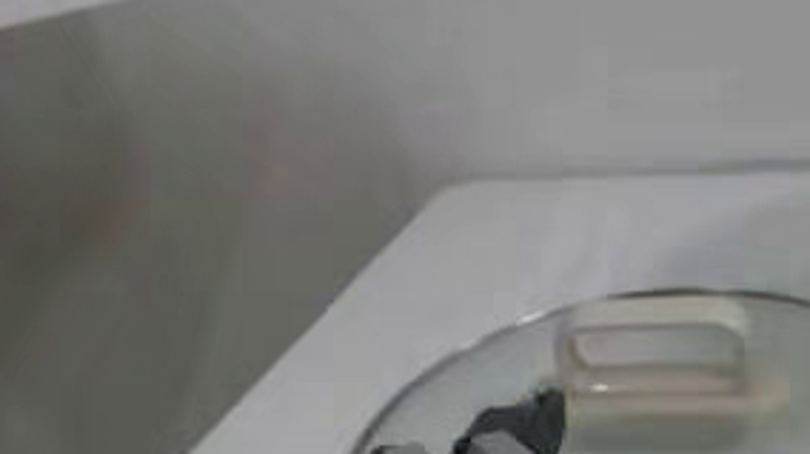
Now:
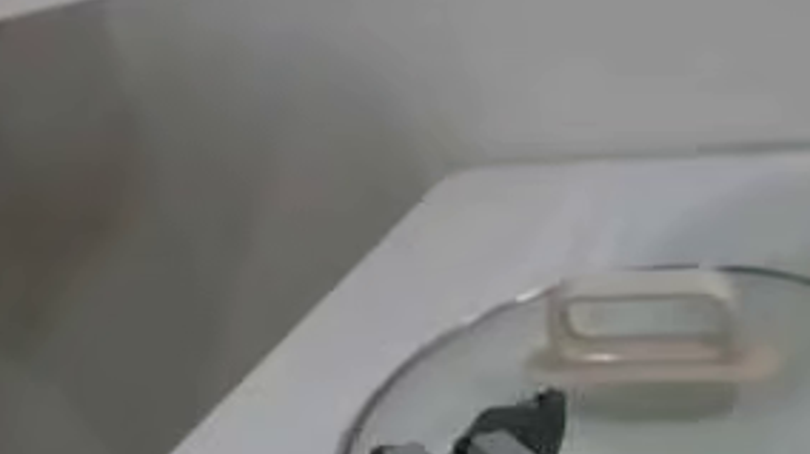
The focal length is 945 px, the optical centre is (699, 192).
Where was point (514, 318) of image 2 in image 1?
[516, 343]
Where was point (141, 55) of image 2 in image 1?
[130, 64]
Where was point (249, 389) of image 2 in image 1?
[241, 415]
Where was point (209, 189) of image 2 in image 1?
[198, 202]
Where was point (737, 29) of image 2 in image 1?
[740, 46]
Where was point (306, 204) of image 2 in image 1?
[297, 217]
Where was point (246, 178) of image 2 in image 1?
[236, 191]
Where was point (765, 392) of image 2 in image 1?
[777, 424]
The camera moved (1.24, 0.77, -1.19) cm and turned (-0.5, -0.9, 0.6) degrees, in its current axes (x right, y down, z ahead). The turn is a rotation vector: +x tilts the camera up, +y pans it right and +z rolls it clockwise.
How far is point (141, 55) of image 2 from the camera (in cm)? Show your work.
Same point in image 1: (130, 64)
Lens distortion: small
With the camera's turn undone = (130, 64) rotated by (0.5, 0.9, -0.6) degrees = (148, 63)
Shift in y = 63 − 55 = 8 px, too small to triangulate
Estimated depth ≈ 80.9 cm
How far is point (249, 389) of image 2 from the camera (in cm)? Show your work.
Same point in image 1: (241, 415)
Lens distortion: small
With the camera's turn undone = (241, 415) rotated by (0.5, 0.9, -0.6) degrees = (262, 409)
Shift in y = 409 − 389 = 20 px
Pixels from centre = 409 − 192 = 217 px
Depth = (focal length × move down − pixels from centre × move ahead) / shift = (945 × 0.77 − 217 × (-1.19)) / 20 = (727.65 − (-258.23)) / 20 = 985.88 / 20 = 49.3 cm
